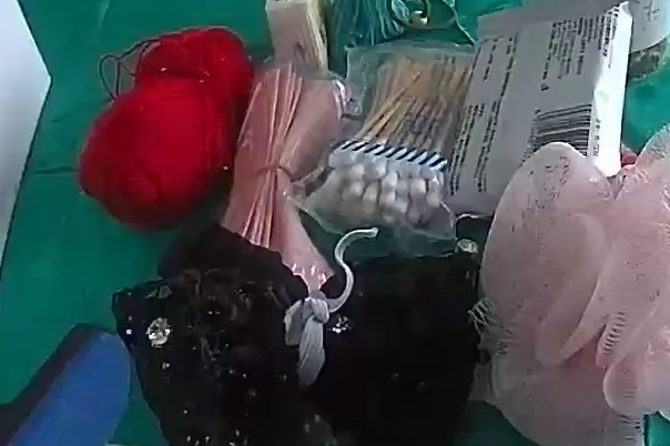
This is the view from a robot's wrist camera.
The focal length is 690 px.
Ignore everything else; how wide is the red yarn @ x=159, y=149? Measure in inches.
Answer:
about 2.2in
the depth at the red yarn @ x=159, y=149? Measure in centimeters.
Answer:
about 26.8cm
